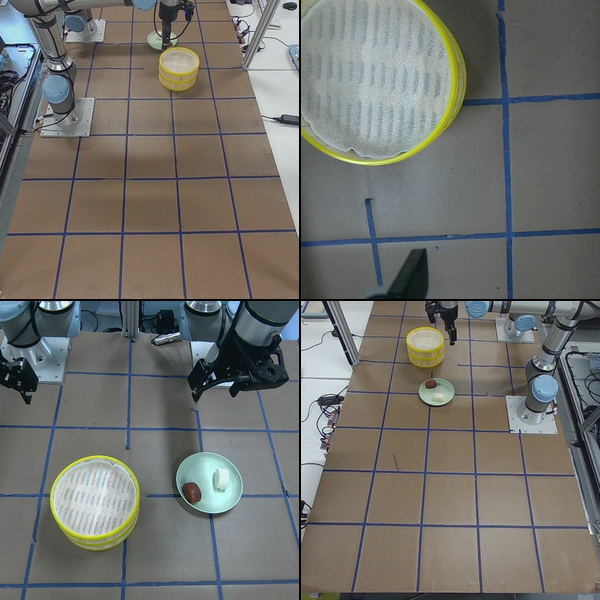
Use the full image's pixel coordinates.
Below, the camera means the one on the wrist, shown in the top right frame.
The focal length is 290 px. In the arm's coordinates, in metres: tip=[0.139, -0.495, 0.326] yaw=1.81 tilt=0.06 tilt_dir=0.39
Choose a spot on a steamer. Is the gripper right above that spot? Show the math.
Steamer: pixel (454, 80)
Going straight down, the gripper lands at: (498, 153)
Offset right in the picture: about -0.052 m
Offset up in the picture: about 0.111 m
Picture right, in the arm's axes = (cos(yaw), sin(yaw)) = (cos(1.81), sin(1.81)) = (-0.237, 0.972)
Picture up, in the arm's axes = (-sin(yaw), cos(yaw)) = (-0.972, -0.237)
Move = offset right * picture right + offset up * picture up = -0.052 * (-0.237, 0.972) + 0.111 * (-0.972, -0.237) = (-0.096, -0.077) m
Goal = tip + move = (0.139, -0.495) + (-0.096, -0.077) = (0.043, -0.572) m
Length of the move = sqrt((-0.096)^2 + (-0.077)^2) = 0.123 m
Lined up (within 0.02 m)? 0.123 >= 0.02, so no
